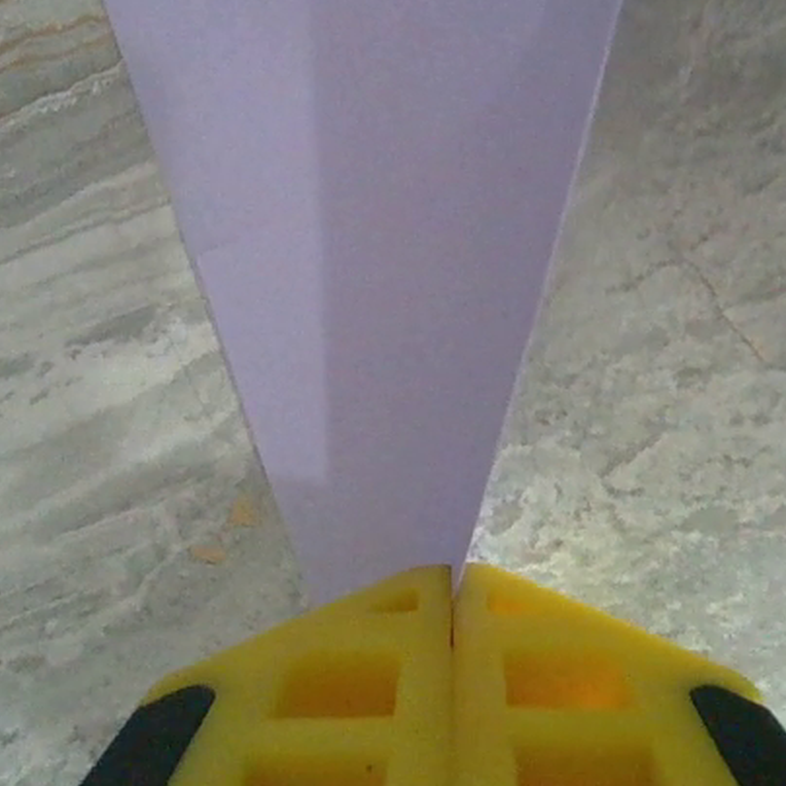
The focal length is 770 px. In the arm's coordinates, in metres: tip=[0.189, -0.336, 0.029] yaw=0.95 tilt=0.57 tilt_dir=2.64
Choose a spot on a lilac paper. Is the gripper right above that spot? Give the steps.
Lilac paper: pixel (364, 39)
Spot straight below the gripper: (455, 587)
Offset right in the picture: about -0.012 m
Offset up in the picture: about 0.077 m
Picture right, in the arm's axes = (cos(yaw), sin(yaw)) = (cos(0.95), sin(0.95)) = (0.582, 0.813)
Picture up, in the arm's axes = (-sin(yaw), cos(yaw)) = (-0.813, 0.582)
Move = offset right * picture right + offset up * picture up = -0.012 * (0.582, 0.813) + 0.077 * (-0.813, 0.582) = (-0.070, 0.035) m
Target = tip + move = (0.189, -0.336) + (-0.070, 0.035) = (0.119, -0.301) m
Length of the move = sqrt((-0.070)^2 + 0.035^2) = 0.078 m
Lined up (within 0.02 m)? 0.078 >= 0.02, so no
